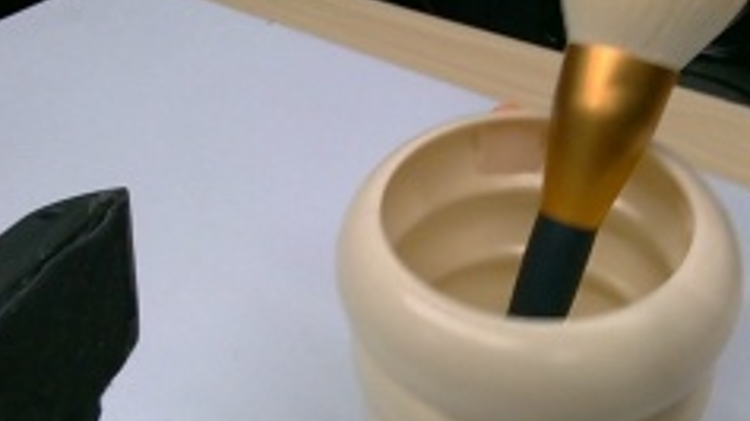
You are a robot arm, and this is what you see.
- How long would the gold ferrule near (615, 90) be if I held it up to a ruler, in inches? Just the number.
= 1.9
